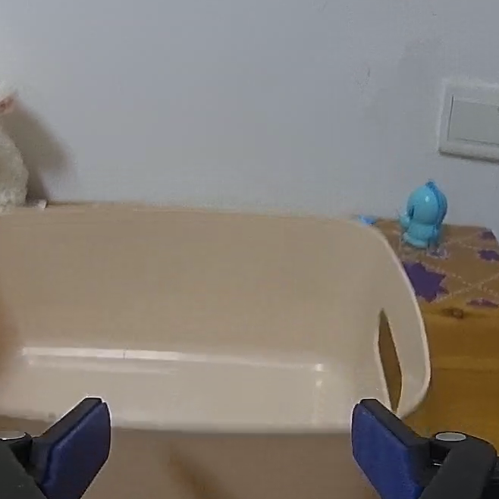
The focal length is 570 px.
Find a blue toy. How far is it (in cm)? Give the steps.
Pixel: (422, 221)
Opposite edges: (414, 246), (431, 181)
Apparent size = √((431 − 414)² + (246 − 181)²) = 67 px
Physical size ≈ 7.5 cm
Depth = focal length × physical size ÷ apparent size = 570 × 7.5 ÷ 67 = 63.8 cm
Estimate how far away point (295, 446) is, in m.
0.197
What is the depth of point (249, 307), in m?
0.402
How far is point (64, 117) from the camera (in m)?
0.685
